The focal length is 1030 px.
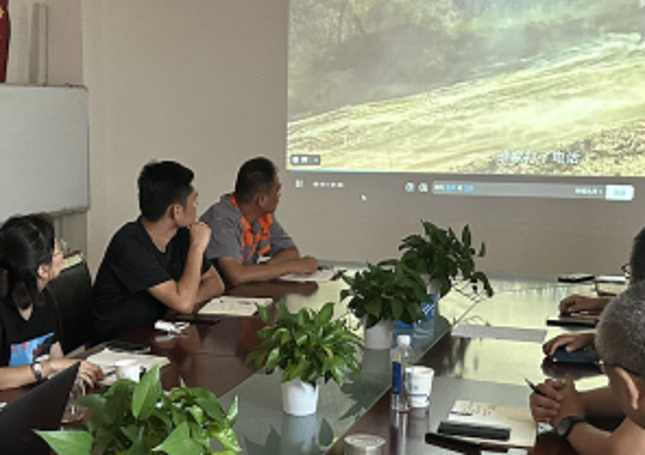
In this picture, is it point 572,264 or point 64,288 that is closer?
point 64,288

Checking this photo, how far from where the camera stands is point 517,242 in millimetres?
5970

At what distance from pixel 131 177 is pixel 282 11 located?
1.40m

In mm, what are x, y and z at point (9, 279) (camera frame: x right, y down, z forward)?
(-903, 148, 2915)

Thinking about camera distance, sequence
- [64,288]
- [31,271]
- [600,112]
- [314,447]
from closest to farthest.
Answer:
[314,447]
[31,271]
[64,288]
[600,112]

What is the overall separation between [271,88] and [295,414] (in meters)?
4.03

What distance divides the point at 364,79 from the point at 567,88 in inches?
43.8

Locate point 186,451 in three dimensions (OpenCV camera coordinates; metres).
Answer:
(-0.21, 0.35, 1.58)

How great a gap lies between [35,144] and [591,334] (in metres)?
3.68

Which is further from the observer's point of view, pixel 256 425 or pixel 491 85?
pixel 491 85

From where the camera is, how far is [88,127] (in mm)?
6406

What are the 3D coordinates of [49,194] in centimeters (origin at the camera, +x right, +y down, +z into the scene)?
(-161, -20, 601)

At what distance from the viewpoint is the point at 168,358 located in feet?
10.0

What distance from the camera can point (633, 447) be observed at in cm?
213

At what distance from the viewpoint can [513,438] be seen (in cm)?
234

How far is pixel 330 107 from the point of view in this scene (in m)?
6.19

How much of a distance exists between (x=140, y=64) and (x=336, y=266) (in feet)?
7.47

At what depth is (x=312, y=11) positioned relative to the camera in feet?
20.2

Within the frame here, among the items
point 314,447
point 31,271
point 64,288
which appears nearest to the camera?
point 314,447

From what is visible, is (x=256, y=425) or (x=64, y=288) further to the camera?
(x=64, y=288)

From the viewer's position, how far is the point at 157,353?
312 cm

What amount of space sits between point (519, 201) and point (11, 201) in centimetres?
283

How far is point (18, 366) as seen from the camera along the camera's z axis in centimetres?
279
